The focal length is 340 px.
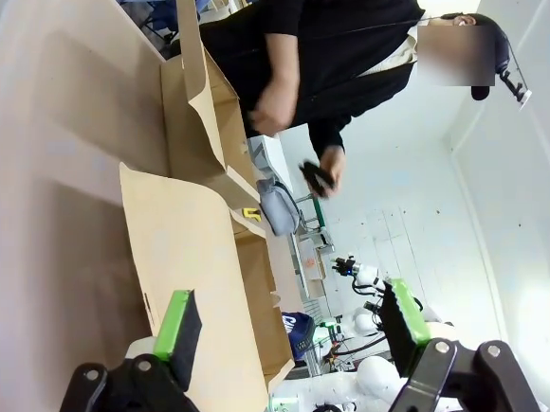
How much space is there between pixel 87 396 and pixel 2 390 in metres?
0.155

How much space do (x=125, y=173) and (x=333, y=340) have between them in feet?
7.681

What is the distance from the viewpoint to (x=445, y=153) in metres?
4.006

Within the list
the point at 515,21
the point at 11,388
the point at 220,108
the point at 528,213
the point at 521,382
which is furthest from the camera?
the point at 528,213

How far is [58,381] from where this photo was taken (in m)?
0.197

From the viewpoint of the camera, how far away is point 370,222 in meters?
3.876

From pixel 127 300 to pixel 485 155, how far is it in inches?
155.36

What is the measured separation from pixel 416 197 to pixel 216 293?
3988mm

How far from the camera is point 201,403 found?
0.226 metres

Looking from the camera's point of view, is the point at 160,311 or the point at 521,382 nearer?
the point at 521,382

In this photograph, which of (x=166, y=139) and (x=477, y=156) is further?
(x=477, y=156)

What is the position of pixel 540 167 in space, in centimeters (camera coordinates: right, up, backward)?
(242.3, 35.3, -246.2)

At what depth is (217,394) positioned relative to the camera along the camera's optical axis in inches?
10.01

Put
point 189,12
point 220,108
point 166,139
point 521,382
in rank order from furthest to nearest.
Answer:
point 220,108 > point 166,139 > point 189,12 > point 521,382

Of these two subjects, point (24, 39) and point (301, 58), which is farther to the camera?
point (301, 58)

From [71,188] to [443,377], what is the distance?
312mm

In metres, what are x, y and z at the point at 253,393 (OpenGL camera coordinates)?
(-0.022, -0.196, -0.323)

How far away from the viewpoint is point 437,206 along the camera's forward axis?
3.846 m

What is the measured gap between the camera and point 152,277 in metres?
0.241

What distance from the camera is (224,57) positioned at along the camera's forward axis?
76.9 cm

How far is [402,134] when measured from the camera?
147.52 inches

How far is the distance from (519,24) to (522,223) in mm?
1954

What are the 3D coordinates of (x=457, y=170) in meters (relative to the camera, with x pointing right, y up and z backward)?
(2.306, 0.455, -3.924)
